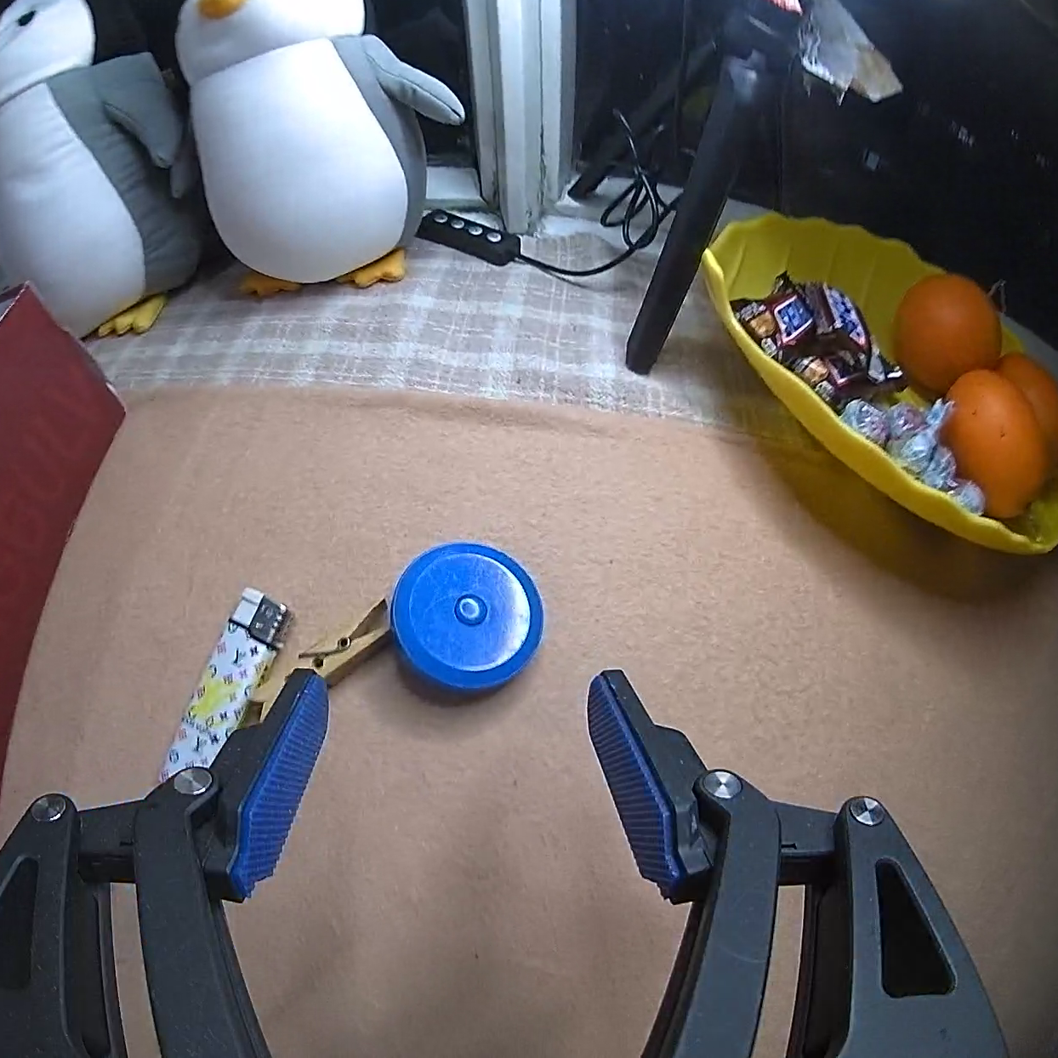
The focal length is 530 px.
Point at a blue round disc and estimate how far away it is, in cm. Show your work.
Pixel: (464, 606)
Edges: (412, 562), (520, 669)
Size in pixels = √((520 − 412)² + (669 − 562)²) = 152 px
Physical size ≈ 4.9 cm
Distance from the camera = focal length × physical size / size in pixels = 530 × 4.9 / 152 = 17.1 cm
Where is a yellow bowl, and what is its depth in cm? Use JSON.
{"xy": [748, 253], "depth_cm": 21.1}
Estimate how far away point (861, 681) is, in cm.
15.5
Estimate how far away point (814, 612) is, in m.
0.17
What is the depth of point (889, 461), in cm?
13.7
